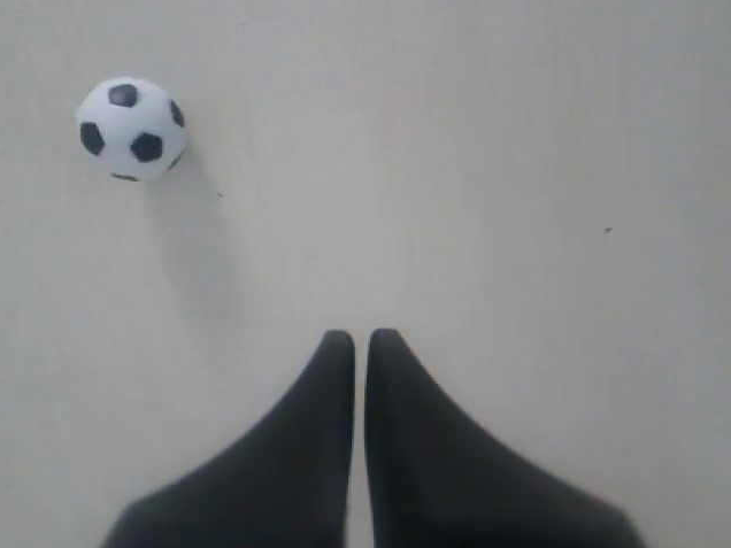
**What's the depth of the spot at pixel (58, 296) in this frame in centimetres? Round it. Leave out the unit.**
25

**Report the point-to-point distance between the spot at pixel (394, 386) and the ball at (132, 126). (in centimetres) Round it. Leave out the unit.**
13

**Between the spot at pixel (469, 164) and the spot at pixel (13, 145), which is further from where the shot was taken?**
spot at pixel (13, 145)

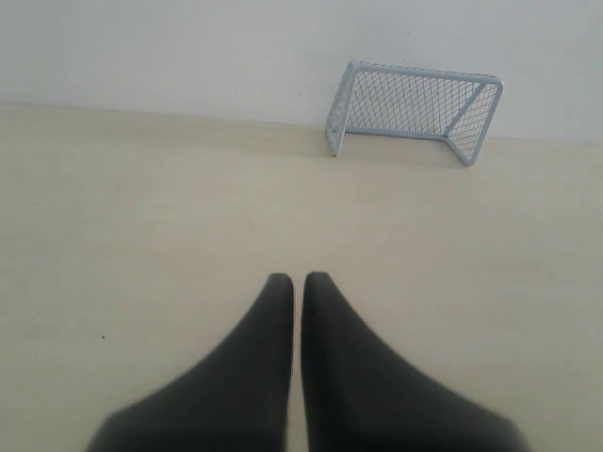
**What's the depth of the goal at (411, 109) in this frame in centimetres? Round it. Leave out the unit.**
68

**Report the point-to-point distance between the spot at pixel (354, 76) and the goal at (411, 109). (in centimetres) Round it. Leave out the unit.**
16

**Between the spot at pixel (354, 76) and the spot at pixel (585, 395), which is further from where the shot was taken?**
spot at pixel (354, 76)

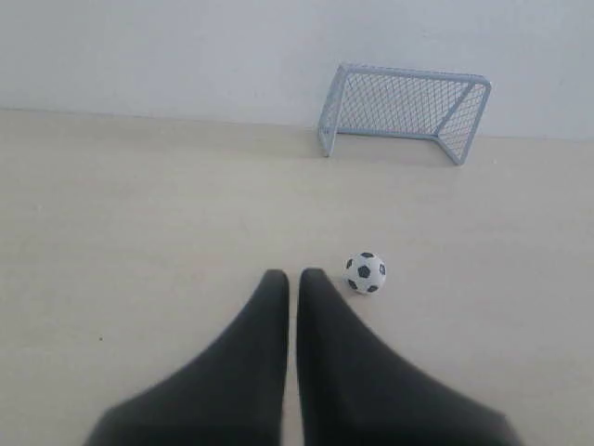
**What's the depth of the spot at pixel (47, 146) in this frame in centimetres? Round it. Leave out the unit.**
55

**Report the point-to-point distance between the spot at pixel (47, 146) and the goal at (403, 111). (in centimetres) Round it. Leave out the unit.**
48

**Between the goal at (403, 111) and the ball at (365, 271), which is further from where the shot was taken?**
goal

